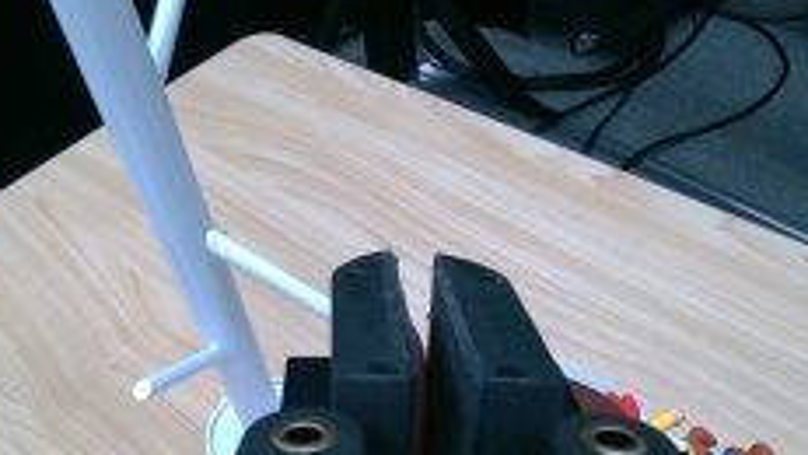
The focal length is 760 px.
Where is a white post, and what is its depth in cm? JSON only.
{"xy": [127, 75], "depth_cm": 20.5}
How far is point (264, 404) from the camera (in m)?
0.318
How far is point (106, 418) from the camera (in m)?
0.385
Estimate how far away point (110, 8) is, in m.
0.193
